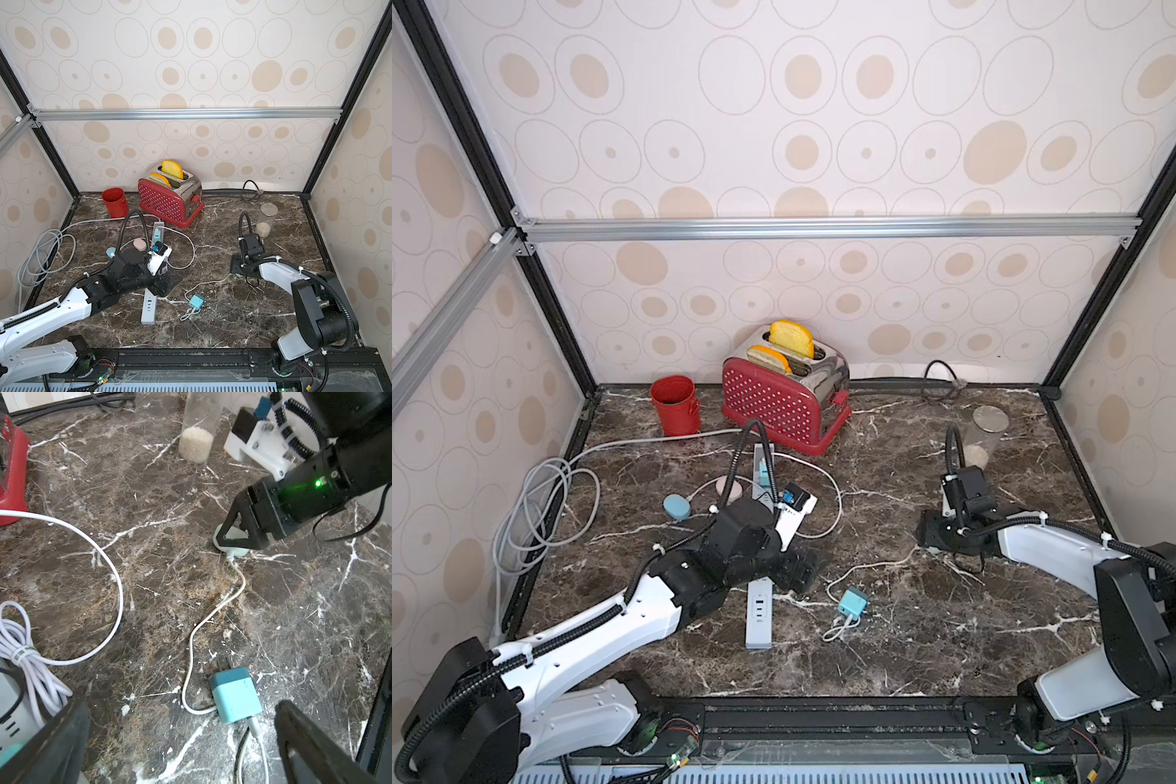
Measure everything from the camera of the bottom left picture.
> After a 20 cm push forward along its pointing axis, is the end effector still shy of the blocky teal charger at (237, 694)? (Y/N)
N
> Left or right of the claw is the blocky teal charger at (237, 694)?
right
